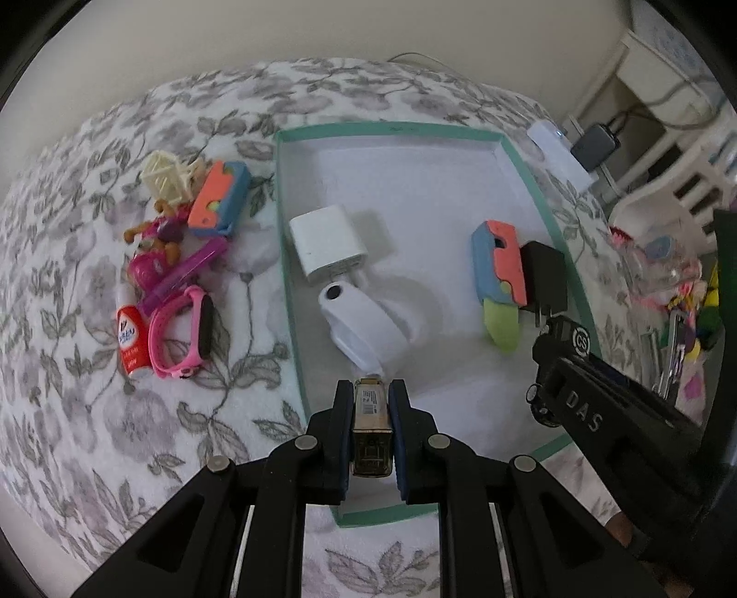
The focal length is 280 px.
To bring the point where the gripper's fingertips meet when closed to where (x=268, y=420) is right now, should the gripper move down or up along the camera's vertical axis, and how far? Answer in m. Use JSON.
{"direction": "down", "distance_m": 0.034}

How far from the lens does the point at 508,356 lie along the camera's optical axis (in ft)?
0.64

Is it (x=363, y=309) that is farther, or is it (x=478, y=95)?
(x=478, y=95)

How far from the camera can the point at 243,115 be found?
238mm

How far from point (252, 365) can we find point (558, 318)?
204 mm

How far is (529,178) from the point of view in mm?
222

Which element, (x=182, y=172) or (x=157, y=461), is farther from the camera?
(x=182, y=172)

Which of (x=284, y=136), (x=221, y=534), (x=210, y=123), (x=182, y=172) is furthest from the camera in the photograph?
(x=210, y=123)

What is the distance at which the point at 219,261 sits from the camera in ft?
0.63

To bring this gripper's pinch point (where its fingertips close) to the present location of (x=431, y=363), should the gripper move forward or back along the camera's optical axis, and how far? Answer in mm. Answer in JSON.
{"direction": "forward", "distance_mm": 58}

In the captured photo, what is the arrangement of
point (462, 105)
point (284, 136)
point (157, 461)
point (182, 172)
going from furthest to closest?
point (462, 105)
point (284, 136)
point (182, 172)
point (157, 461)

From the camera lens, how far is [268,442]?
164 millimetres

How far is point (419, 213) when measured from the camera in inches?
8.66

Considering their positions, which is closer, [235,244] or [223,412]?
[223,412]

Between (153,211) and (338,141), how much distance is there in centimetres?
18.7

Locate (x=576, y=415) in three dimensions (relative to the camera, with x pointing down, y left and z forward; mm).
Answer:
(33, -70, 71)

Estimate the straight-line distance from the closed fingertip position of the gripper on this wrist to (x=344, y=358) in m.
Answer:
0.06

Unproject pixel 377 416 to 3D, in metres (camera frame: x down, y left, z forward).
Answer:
(0.035, -0.004, 0.093)

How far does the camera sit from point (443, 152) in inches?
9.68

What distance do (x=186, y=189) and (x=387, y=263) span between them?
0.17 metres

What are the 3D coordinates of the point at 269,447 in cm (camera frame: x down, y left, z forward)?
(8.6, 6.4, 16.3)

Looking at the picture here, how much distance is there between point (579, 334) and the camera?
0.14 meters

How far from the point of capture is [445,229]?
219 millimetres

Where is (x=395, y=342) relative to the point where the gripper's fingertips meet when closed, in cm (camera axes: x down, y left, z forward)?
(-2.1, -1.5, 1.6)

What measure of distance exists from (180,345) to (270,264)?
9.1 cm

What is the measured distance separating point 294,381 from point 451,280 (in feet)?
0.44

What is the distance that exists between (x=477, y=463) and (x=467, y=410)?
0.13 m
